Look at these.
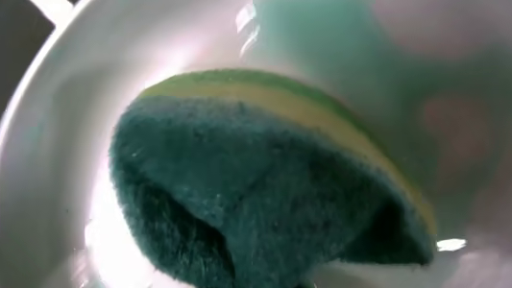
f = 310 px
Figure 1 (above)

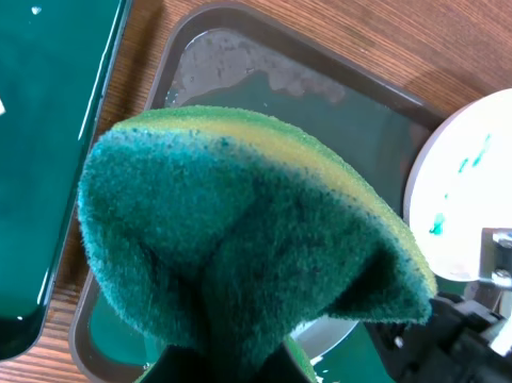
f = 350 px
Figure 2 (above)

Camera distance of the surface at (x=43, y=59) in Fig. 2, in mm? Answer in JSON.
{"estimate_mm": 213}
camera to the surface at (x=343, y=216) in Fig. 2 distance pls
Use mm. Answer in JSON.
{"estimate_mm": 67}
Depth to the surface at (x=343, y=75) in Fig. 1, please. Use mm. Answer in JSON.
{"estimate_mm": 82}
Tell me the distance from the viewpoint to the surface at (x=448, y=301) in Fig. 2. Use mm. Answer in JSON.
{"estimate_mm": 241}
